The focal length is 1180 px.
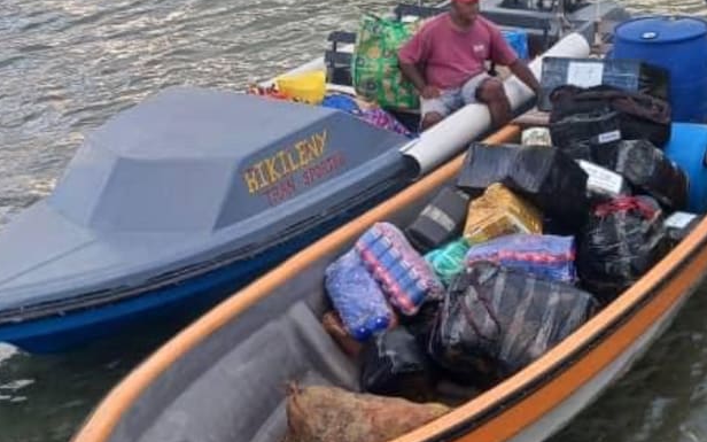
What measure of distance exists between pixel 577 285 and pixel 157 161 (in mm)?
2692

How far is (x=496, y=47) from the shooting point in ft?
29.6

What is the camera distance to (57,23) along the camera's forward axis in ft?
52.1

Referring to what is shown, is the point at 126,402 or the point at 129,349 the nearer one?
the point at 126,402

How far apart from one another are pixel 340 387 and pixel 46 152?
246 inches

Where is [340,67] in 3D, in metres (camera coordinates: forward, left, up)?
(9.91, 0.11, 1.29)

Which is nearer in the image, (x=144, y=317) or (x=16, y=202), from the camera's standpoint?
(x=144, y=317)

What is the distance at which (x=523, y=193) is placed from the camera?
6835mm

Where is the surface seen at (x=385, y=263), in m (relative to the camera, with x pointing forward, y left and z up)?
(6.47, -0.17, -0.23)

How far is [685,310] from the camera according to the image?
24.8 ft

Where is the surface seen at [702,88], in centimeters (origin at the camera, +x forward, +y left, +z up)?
(839, -253, 96)

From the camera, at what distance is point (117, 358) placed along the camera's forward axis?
761 centimetres

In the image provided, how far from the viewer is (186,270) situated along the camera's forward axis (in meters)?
7.12

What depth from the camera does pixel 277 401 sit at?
602 centimetres

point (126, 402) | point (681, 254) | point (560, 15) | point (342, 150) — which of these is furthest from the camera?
point (560, 15)

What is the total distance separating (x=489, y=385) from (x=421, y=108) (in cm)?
339

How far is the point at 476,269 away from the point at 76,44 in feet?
32.6

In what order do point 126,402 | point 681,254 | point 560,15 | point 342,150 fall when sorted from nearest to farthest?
1. point 126,402
2. point 681,254
3. point 342,150
4. point 560,15

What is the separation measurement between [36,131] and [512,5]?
16.1 feet

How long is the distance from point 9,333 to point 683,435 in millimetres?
3786

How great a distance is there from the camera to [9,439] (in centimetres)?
702

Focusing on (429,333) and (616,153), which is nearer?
(429,333)

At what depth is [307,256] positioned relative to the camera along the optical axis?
655 cm
